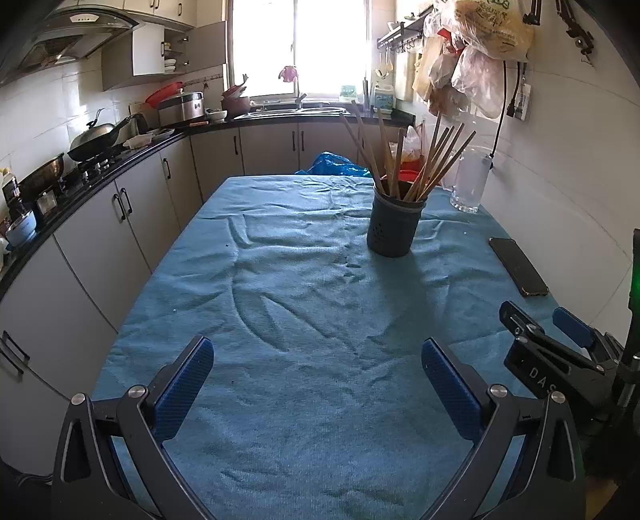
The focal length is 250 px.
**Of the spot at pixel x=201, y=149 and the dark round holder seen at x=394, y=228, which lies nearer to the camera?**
It's the dark round holder seen at x=394, y=228.

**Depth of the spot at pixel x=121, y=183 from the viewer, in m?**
Approximately 0.776 metres.

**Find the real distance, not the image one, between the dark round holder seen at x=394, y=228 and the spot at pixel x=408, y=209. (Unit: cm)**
Roughly 3.7 centimetres.

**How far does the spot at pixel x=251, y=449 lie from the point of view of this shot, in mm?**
Around 169 millimetres.

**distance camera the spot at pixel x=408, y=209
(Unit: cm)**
It's roughly 31.9 centimetres from the lens.

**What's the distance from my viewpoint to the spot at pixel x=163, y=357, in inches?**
Estimated at 9.0 inches.

